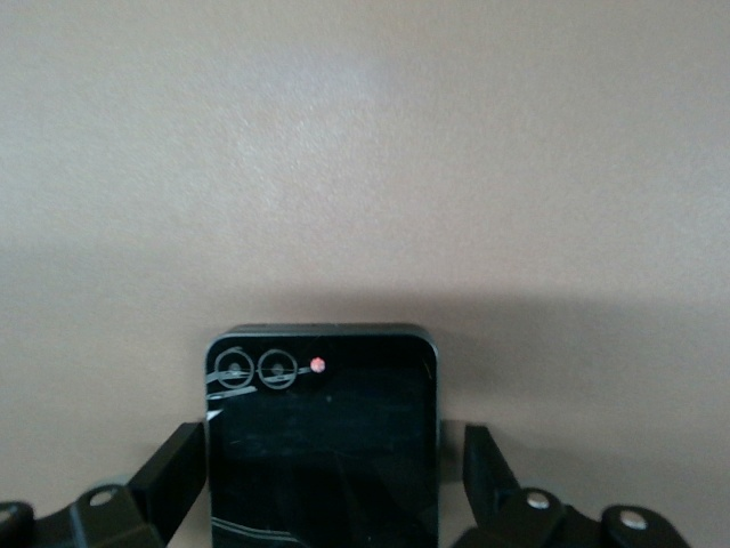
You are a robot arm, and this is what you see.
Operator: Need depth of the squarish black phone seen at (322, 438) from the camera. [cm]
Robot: 13.4 cm.
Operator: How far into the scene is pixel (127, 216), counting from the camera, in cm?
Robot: 14.9 cm.
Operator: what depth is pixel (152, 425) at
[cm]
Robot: 15.2 cm.
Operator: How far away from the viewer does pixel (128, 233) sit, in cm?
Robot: 14.9 cm.
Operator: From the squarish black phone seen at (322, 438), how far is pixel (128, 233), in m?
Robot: 0.094 m.
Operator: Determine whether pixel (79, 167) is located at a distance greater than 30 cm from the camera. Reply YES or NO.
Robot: NO.
